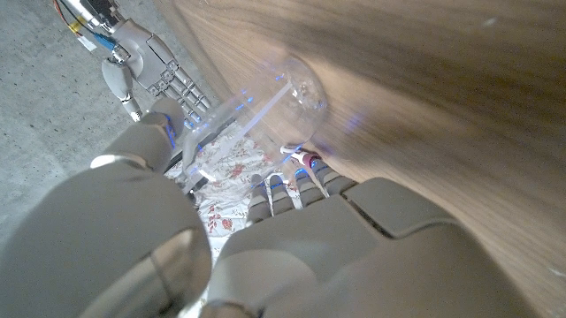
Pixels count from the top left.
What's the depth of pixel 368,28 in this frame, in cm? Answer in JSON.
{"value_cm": 8.6}
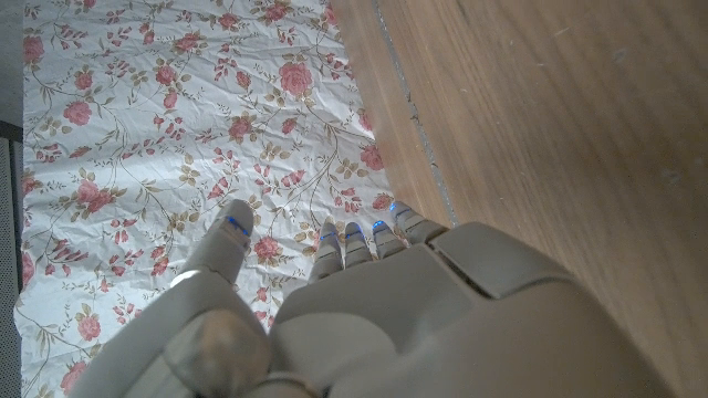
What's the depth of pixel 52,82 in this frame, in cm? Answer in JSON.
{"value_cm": 63.1}
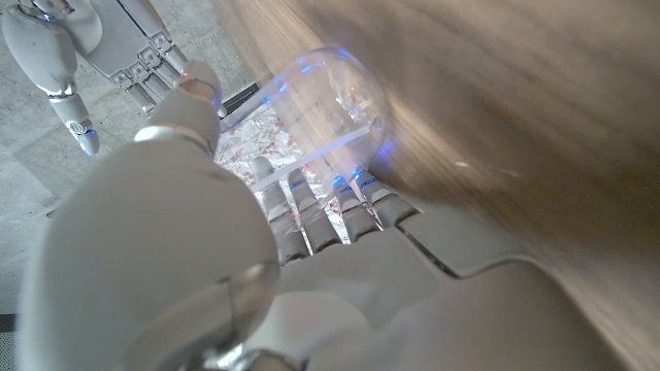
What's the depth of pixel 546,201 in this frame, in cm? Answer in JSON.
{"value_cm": 6.5}
